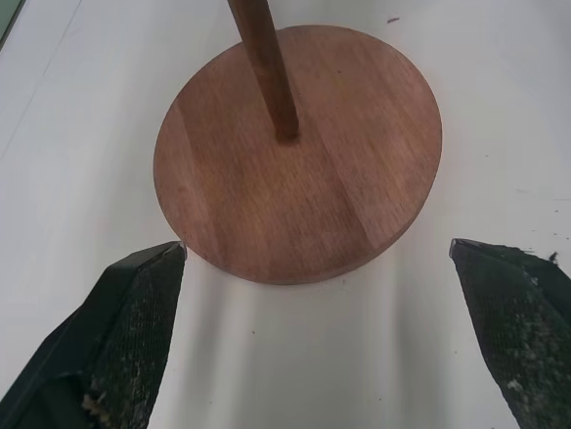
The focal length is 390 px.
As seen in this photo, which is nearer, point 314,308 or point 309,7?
point 314,308

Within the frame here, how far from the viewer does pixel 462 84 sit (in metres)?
0.193

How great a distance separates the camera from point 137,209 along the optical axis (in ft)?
0.672

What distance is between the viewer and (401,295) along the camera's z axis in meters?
0.161

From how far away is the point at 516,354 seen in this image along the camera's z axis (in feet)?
0.245

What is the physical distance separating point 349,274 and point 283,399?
0.058 metres

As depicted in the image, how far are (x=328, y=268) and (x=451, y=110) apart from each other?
0.332 ft

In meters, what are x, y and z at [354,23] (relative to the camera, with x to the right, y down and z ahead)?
(0.040, -0.110, 0.222)

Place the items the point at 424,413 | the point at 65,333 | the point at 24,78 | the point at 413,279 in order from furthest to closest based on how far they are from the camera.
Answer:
the point at 24,78
the point at 413,279
the point at 424,413
the point at 65,333

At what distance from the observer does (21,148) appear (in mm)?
242

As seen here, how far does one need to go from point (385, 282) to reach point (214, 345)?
0.079 meters

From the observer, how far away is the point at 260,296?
173 mm

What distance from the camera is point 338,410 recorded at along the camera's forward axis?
0.488 ft

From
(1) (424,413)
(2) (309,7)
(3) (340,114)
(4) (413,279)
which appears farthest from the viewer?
(2) (309,7)

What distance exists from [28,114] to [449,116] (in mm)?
259

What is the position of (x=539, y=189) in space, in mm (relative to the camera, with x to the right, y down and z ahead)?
(110, -11, 166)

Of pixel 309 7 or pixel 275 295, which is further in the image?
pixel 309 7

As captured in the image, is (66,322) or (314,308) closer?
(66,322)

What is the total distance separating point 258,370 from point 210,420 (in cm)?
2.8

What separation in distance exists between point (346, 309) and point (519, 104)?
12.8cm

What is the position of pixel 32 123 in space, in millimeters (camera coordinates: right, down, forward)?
(-164, -59, 249)

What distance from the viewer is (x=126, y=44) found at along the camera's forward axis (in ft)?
0.848

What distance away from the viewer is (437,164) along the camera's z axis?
0.555 feet
